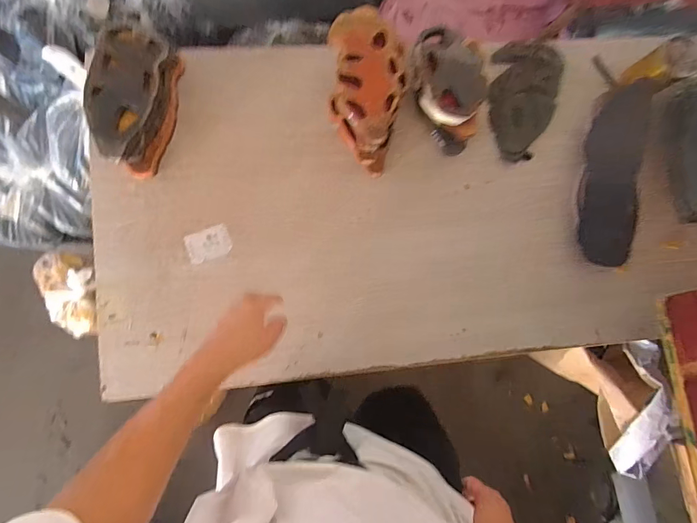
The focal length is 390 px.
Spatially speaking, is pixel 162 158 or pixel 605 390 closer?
pixel 162 158

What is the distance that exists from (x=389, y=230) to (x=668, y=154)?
0.579 meters

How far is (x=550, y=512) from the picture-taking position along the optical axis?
143.7 centimetres

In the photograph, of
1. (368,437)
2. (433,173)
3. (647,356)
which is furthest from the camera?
(647,356)

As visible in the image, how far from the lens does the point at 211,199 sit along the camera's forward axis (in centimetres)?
66.2

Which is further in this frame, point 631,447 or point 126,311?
point 631,447

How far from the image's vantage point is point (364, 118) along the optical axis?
598 mm

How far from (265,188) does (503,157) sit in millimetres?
443

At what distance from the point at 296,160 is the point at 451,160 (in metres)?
0.279

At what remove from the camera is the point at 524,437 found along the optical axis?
1.469m

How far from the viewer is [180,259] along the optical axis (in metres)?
0.645

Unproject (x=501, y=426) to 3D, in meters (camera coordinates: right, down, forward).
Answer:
(0.595, 0.644, 1.503)

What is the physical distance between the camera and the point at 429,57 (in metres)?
0.635

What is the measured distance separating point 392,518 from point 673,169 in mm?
819

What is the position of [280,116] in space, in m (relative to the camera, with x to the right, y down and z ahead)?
(-0.123, -0.261, 0.696)

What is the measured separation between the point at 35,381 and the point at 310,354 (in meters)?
1.339

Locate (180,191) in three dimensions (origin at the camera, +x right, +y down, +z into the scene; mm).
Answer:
(-284, -119, 654)

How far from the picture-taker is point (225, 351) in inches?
17.72

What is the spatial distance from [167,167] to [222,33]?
816 mm

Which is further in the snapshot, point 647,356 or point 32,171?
point 647,356

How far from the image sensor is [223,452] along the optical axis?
1.733 feet

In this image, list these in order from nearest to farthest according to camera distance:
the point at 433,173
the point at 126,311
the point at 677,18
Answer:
the point at 126,311 < the point at 433,173 < the point at 677,18

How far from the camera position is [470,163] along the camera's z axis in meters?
0.697
